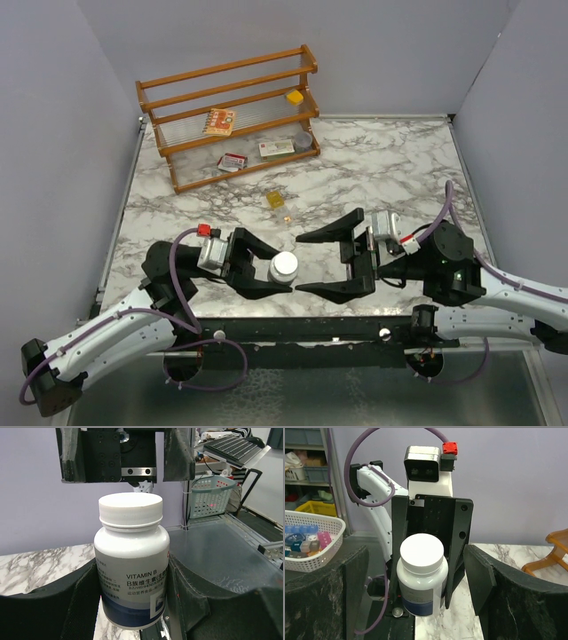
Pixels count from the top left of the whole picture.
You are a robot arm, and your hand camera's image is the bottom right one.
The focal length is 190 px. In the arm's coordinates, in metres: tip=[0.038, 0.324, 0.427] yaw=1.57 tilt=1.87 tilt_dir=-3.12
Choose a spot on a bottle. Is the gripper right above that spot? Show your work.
Bottle: at (422, 574)
Going straight down, the gripper lands at: (415, 562)
Offset right in the picture ≈ 0.006 m
Offset up in the picture ≈ -0.003 m
Picture right, in the arm's axes = (cos(yaw), sin(yaw)) = (cos(1.57), sin(1.57)) = (0.001, 1.000)
Picture up, in the arm's axes = (-sin(yaw), cos(yaw)) = (-1.000, 0.001)
Move = offset right · picture right + offset up · picture up = 0.006 · (0.001, 1.000) + (-0.003) · (-1.000, 0.001) = (0.003, 0.006) m
Goal = tip + move = (0.038, 0.324) + (0.003, 0.006) = (0.041, 0.330) m
Distance to move = √(0.003² + 0.006²) = 0.007 m
Lined up (within 0.02 m)? 0.007 < 0.02, so yes
